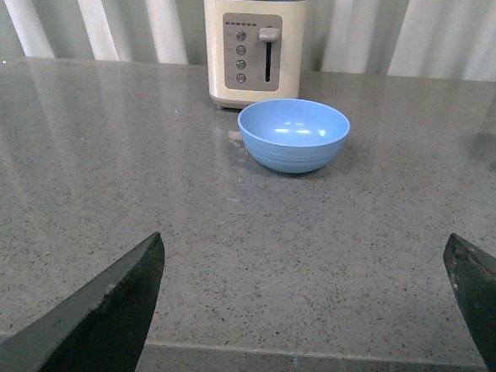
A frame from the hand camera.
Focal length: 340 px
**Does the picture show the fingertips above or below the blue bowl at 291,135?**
below

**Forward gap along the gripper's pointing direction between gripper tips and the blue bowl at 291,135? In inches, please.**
14 inches

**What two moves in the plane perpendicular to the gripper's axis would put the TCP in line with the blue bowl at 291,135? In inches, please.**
right: 1 inch, then down: 5 inches

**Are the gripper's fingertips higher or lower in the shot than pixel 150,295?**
higher

